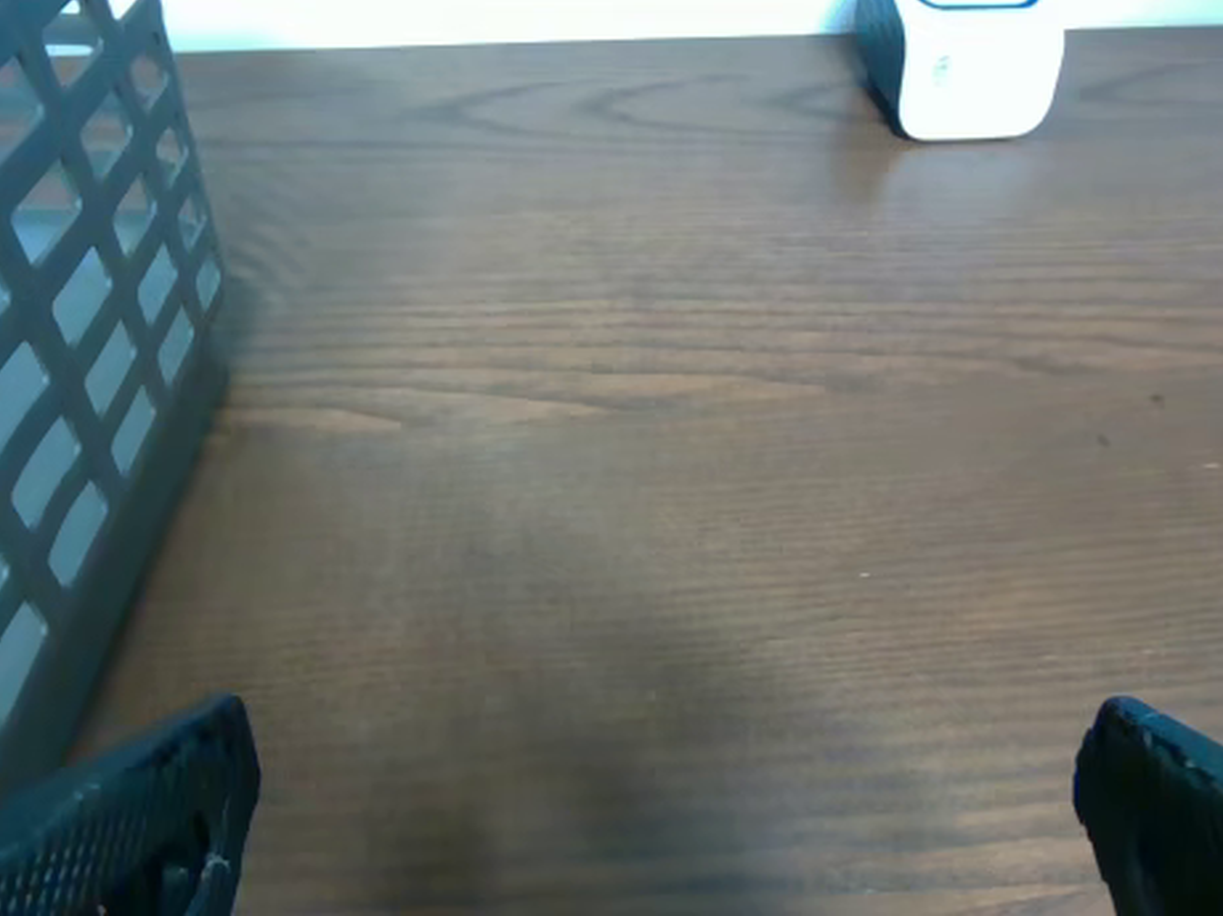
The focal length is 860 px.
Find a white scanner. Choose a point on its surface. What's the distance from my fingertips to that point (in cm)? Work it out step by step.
Where the fingertips would meet: at (653, 744), depth ≈ 9.5 cm
White scanner: at (959, 27), depth ≈ 42.8 cm
Forward = object depth - fingertip depth = 42.8 - 9.5 = 33.3 cm
Right of the fingertips ≈ 14.9 cm
Down from the fingertips ≈ -23.9 cm
Straight-line distance = sqrt(forward^2 + right^2 + down^2) = sqrt(33.3^2 + 14.9^2 + (-23.9)^2) = 43.6 cm
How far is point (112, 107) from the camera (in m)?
0.23
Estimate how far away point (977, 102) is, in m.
0.45
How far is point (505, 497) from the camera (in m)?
0.29
